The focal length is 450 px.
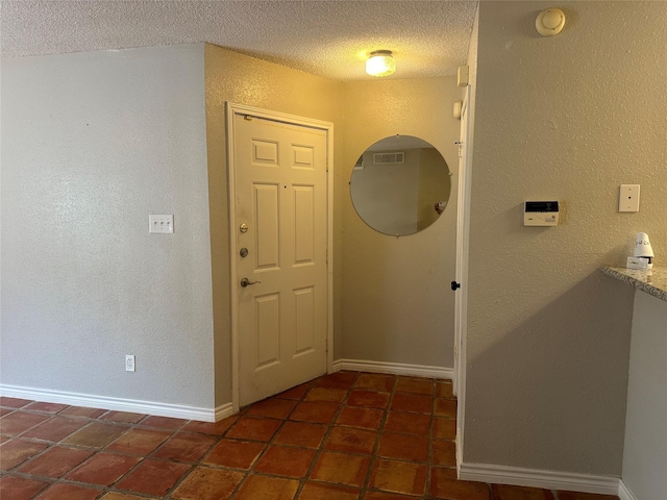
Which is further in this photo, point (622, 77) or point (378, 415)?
point (378, 415)

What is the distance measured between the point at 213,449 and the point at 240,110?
1.89m

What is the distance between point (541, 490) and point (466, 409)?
0.47 meters

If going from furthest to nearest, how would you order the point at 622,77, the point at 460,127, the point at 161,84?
the point at 460,127 → the point at 161,84 → the point at 622,77

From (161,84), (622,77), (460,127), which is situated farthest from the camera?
(460,127)

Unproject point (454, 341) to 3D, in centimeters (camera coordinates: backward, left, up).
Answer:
(-318, -86, -64)

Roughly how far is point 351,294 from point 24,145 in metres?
2.35

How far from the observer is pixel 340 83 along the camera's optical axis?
3.21 meters

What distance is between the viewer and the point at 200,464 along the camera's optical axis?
2242 mm

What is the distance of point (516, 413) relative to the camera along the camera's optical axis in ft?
6.73

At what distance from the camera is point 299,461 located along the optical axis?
7.41 ft

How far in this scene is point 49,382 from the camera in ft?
9.57

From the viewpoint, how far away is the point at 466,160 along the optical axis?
2184 millimetres

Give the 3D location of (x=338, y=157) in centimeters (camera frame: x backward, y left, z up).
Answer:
(-327, -3, 67)

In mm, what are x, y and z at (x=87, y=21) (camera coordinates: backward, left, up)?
(-2166, 1187, 1101)

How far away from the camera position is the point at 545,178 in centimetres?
192

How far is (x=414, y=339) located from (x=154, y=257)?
6.17ft

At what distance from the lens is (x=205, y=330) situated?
263 cm

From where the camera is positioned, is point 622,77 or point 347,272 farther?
point 347,272

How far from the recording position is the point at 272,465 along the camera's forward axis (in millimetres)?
2234

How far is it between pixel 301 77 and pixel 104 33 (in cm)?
116

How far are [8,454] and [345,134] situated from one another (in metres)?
2.76

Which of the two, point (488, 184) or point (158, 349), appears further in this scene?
point (158, 349)
